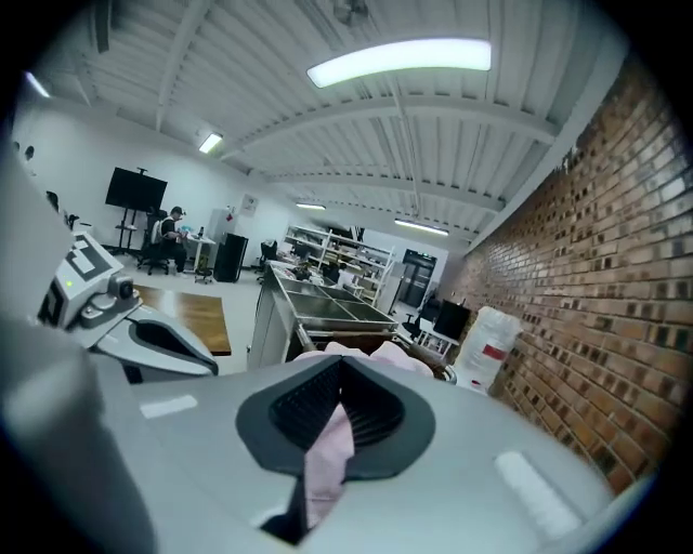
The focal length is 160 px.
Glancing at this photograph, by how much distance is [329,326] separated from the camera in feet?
1.645

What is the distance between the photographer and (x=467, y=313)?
6.351ft

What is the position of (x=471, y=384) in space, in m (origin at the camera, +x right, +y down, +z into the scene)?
(0.735, 0.648, 0.712)

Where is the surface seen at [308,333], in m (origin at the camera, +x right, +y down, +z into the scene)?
(-0.109, 0.166, 0.438)

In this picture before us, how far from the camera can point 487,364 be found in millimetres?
680

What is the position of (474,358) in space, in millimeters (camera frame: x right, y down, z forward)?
(751, 493, 749)

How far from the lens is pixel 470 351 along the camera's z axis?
79.6cm

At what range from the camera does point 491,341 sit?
0.703 m

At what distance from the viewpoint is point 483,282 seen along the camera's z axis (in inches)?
70.82

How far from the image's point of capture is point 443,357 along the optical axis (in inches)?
76.47

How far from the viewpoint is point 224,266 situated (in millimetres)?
3140

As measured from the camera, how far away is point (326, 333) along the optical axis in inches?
18.54
